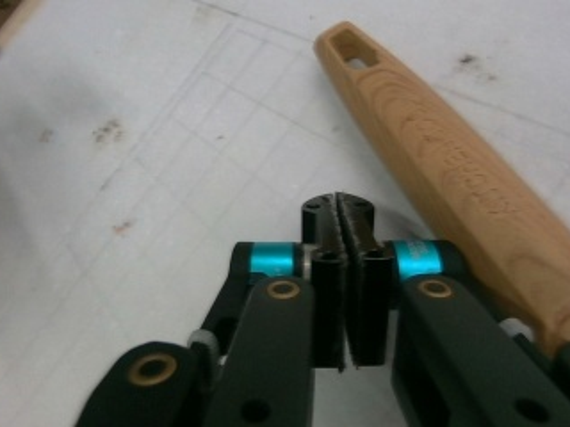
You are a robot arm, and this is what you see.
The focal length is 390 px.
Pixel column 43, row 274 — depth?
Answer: The depth is 0.168 m.
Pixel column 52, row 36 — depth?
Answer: The depth is 0.257 m.
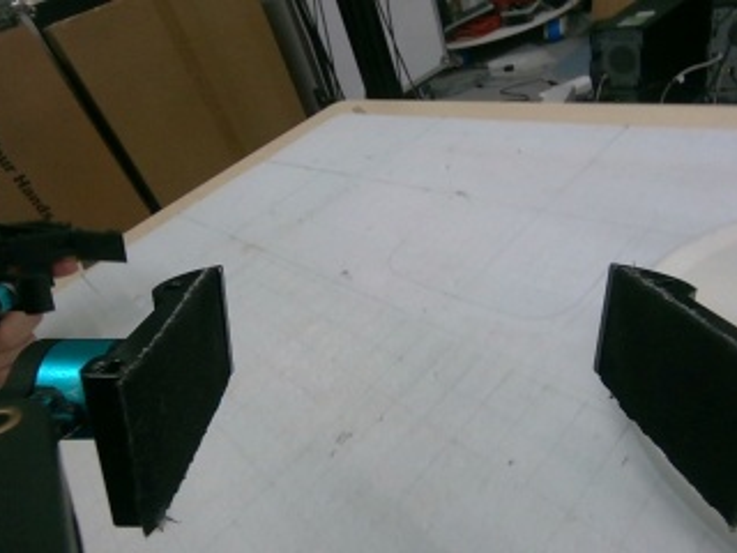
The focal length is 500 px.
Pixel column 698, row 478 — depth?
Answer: The depth is 0.076 m.
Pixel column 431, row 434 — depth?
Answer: The depth is 0.233 m.
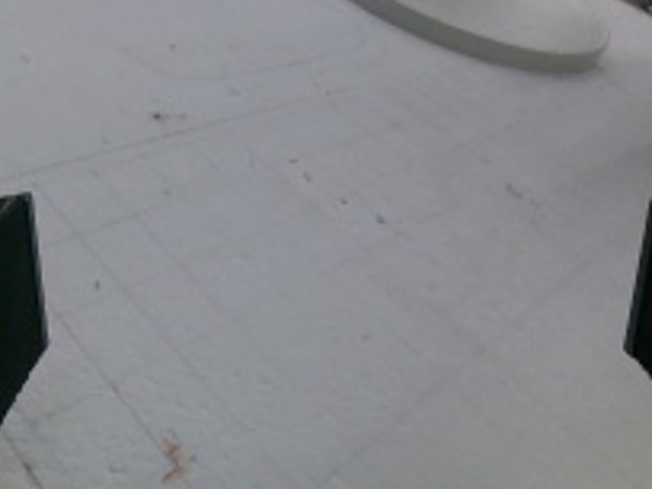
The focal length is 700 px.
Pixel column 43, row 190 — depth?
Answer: The depth is 0.208 m.
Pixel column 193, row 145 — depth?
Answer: The depth is 0.252 m.
